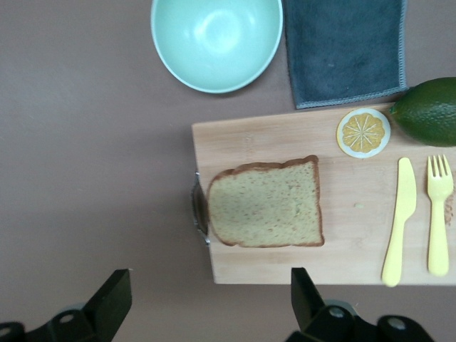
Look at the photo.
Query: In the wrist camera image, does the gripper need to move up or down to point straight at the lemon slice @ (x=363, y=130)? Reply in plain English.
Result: To point right at the lemon slice @ (x=363, y=130), the image-frame shift for the gripper is up.
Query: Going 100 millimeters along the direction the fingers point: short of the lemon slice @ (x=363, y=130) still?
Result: Yes.
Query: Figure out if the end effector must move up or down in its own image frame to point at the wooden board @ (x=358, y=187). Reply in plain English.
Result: In this camera frame, the fingers aim at the wooden board @ (x=358, y=187) once they move up.
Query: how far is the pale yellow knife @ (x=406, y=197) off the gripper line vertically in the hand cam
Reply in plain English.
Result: Seen from the wrist camera, the pale yellow knife @ (x=406, y=197) sits off the gripper axis vertically, at 10 millimeters up.
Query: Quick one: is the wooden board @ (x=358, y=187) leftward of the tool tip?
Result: No.
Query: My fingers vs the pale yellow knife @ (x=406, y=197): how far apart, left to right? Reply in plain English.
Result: The arm's lateral step to align the jaws with the pale yellow knife @ (x=406, y=197) is 225 millimeters right.
